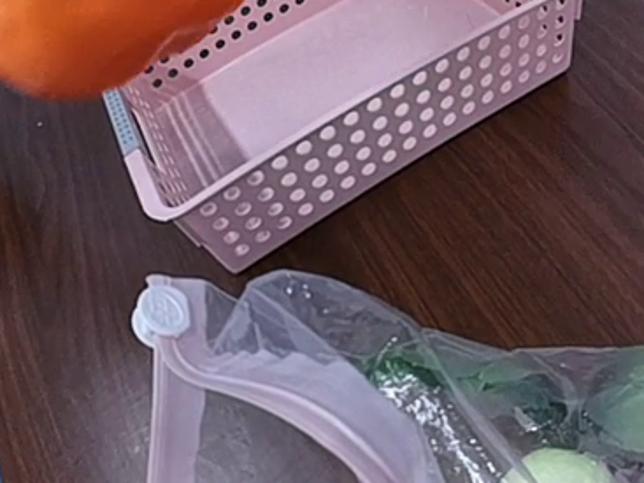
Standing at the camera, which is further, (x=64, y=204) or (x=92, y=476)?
(x=64, y=204)

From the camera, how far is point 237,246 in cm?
34.5

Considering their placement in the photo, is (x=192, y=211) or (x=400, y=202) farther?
(x=400, y=202)

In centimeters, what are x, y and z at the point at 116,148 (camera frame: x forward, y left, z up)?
(47.1, 17.1, 7.6)

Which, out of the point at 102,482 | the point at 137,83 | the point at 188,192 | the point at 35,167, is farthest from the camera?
the point at 35,167

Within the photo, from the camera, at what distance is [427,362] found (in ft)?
0.970

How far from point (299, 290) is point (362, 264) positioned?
4.0 centimetres

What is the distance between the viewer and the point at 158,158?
1.224 feet

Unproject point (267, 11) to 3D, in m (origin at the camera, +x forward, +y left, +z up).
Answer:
(0.461, 0.048, 0.186)

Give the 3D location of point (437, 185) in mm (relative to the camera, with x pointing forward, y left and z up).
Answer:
(360, -71, 35)

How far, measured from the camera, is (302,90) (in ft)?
1.427

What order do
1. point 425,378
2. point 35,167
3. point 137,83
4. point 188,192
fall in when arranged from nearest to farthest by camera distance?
1. point 425,378
2. point 188,192
3. point 137,83
4. point 35,167

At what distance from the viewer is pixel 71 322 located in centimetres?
39.1

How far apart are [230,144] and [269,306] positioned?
142 millimetres

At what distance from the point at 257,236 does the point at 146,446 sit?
0.460 ft

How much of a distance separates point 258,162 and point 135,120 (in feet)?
0.445

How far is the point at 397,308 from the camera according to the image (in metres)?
0.325

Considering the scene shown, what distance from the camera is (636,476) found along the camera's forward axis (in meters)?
0.221

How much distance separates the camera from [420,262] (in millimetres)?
336

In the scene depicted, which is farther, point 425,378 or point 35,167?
point 35,167

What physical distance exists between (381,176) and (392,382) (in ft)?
0.443

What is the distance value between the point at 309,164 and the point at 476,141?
0.117 m

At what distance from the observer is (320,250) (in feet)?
1.181
